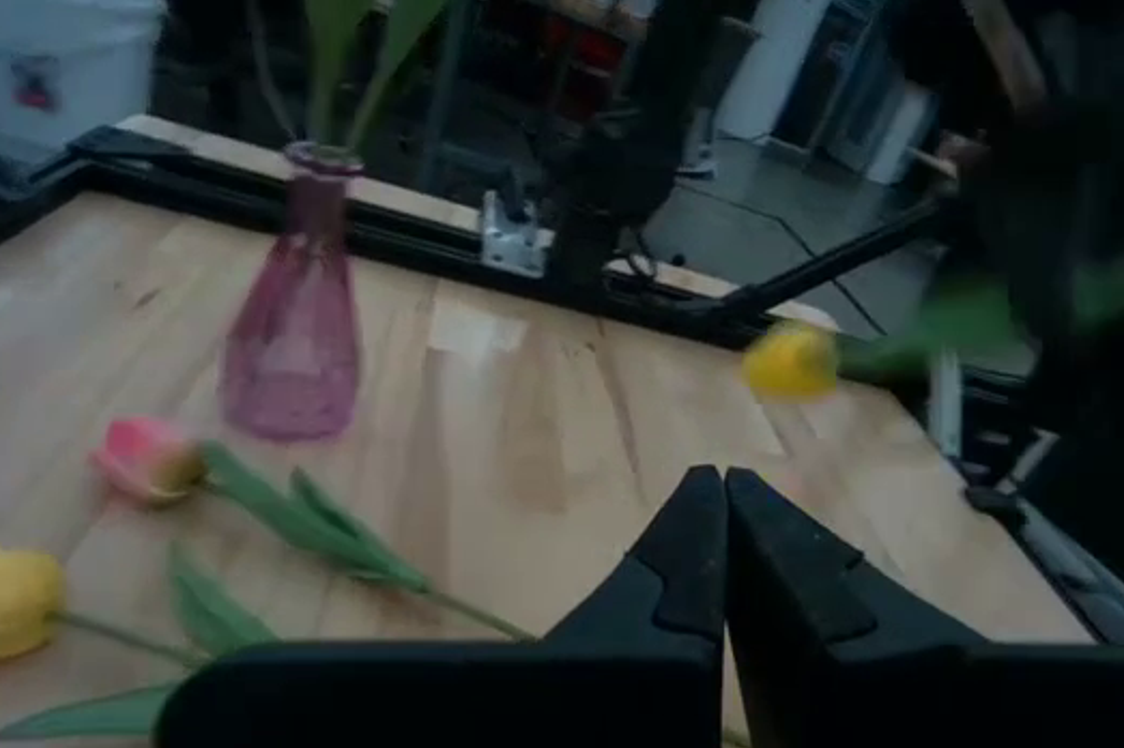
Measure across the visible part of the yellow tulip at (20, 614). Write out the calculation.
Actual size ≈ 3.4 cm
Endpoints: (20, 551), (20, 652)
Size in the image = 652 − 551 = 101 px
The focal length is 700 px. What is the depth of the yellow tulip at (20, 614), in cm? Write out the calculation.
Depth = focal length × actual size / size in the image = 700 × 3.4 / 101 = 23.6 cm
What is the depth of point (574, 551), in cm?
37.7
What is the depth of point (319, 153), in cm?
31.8
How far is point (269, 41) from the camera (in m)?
2.475
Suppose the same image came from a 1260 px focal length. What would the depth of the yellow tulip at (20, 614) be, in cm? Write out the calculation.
Depth = focal length × actual size / size in the image = 1260 × 3.4 / 101 = 42.4 cm
